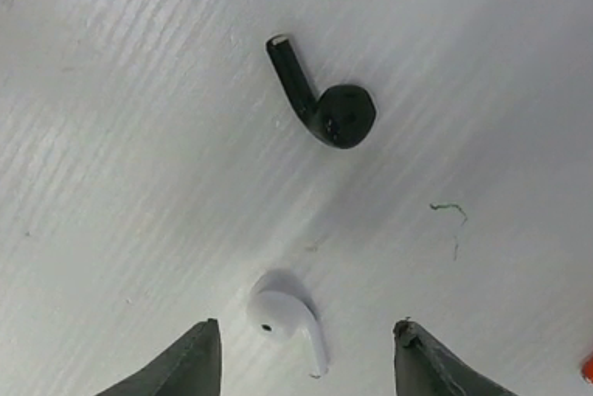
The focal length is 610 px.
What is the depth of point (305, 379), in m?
0.19
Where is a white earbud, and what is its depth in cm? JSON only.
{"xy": [275, 312], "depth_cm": 18.1}
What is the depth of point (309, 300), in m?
0.18
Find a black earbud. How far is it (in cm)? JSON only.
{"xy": [340, 115], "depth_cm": 14.8}
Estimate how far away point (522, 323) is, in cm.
17.9
